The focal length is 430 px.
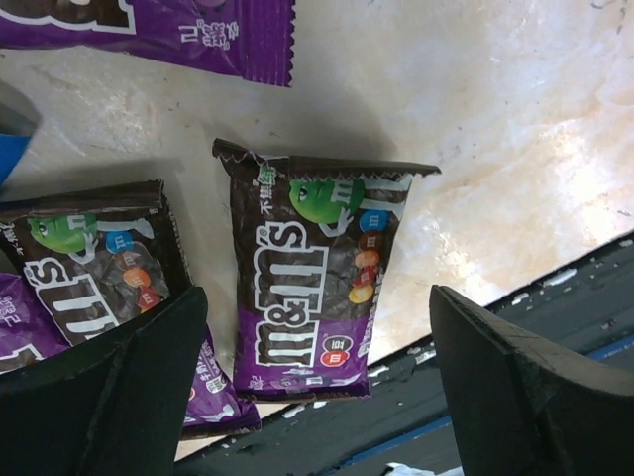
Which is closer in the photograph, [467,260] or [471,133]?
[471,133]

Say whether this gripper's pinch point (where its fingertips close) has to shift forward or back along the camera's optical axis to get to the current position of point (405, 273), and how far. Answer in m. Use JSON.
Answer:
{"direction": "forward", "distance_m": 0.022}

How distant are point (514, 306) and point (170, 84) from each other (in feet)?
0.531

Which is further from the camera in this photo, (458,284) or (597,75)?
(458,284)

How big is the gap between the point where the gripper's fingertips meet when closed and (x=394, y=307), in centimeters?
4.8

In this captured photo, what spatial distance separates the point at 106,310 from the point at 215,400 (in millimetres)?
58

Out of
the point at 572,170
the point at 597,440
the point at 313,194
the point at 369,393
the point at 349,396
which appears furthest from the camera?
the point at 369,393

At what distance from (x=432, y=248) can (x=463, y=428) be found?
0.227 feet

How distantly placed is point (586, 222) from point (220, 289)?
14.4 cm

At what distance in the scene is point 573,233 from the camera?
0.167 m

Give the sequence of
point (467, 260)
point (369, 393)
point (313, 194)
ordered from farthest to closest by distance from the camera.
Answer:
1. point (369, 393)
2. point (467, 260)
3. point (313, 194)

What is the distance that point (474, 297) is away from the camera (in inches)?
7.22

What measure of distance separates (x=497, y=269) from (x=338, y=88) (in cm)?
10.2

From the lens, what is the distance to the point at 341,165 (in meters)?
0.123

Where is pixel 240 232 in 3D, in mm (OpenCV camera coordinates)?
(-24, -2, 136)

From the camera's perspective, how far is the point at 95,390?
0.244 ft

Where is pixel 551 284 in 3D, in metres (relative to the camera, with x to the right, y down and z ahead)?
(0.100, 0.020, 0.181)

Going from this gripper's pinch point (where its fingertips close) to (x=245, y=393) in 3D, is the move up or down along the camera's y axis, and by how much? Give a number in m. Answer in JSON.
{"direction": "down", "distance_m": 0.048}

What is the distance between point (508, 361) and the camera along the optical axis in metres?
0.086

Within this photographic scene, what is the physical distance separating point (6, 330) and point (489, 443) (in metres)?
0.152

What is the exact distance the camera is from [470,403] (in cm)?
10.9

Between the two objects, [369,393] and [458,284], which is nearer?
[458,284]

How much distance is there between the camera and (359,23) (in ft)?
0.373

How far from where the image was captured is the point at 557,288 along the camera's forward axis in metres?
0.182

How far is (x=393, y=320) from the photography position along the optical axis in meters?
0.187

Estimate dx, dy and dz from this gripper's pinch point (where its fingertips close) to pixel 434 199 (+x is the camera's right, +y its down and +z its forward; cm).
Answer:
(4.1, -3.3, 0.2)

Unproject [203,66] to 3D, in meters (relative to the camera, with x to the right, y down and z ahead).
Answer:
(-0.029, -0.044, 0.109)
